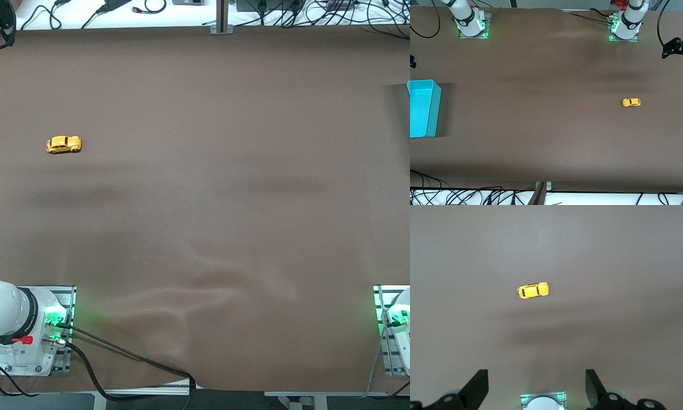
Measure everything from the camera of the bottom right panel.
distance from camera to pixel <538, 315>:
62 cm
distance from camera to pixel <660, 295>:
61 cm
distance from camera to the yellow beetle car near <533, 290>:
56 cm
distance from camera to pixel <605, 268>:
58 cm
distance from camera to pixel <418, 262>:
56 cm
